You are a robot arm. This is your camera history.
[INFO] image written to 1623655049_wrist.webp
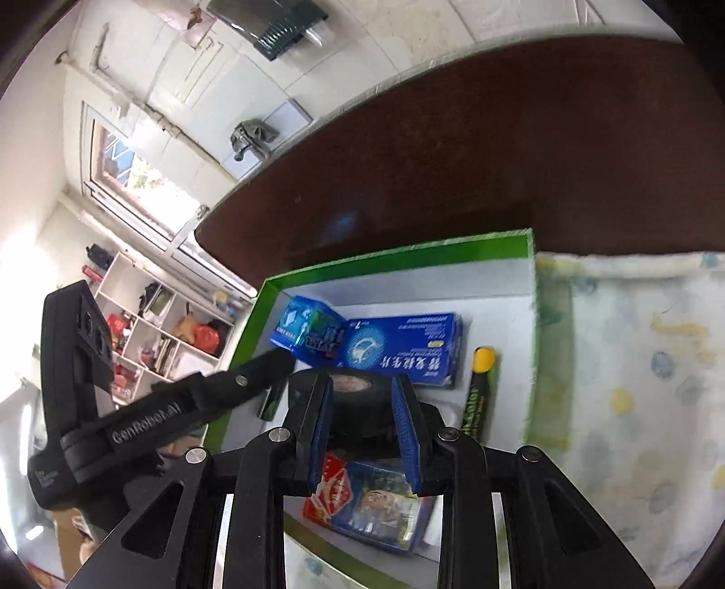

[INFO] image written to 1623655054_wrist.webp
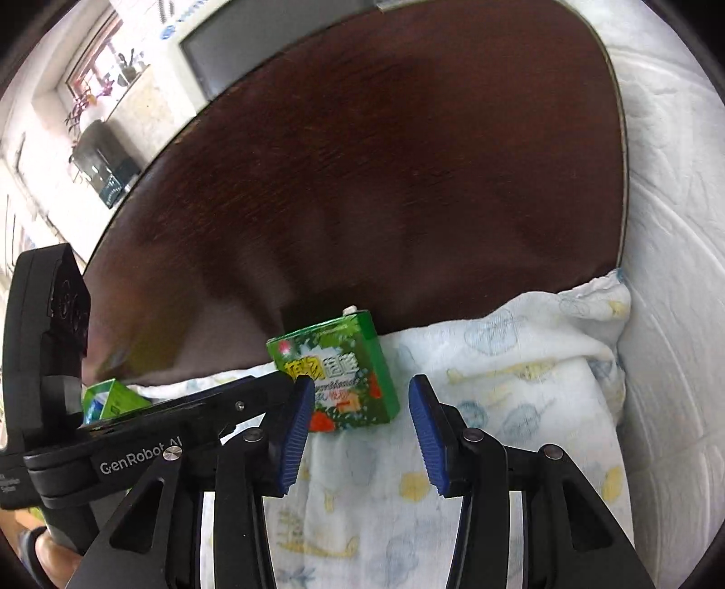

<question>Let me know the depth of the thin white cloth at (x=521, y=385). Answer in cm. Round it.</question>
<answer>about 13 cm</answer>
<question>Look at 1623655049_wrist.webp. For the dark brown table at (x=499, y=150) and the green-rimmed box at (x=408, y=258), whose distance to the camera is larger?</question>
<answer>the green-rimmed box</answer>
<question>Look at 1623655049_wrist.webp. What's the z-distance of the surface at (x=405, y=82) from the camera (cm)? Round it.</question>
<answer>about 13 cm</answer>
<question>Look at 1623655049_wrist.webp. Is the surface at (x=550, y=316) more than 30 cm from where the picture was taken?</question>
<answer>no</answer>
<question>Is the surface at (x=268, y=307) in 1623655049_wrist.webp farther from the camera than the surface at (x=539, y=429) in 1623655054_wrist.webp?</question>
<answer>yes</answer>
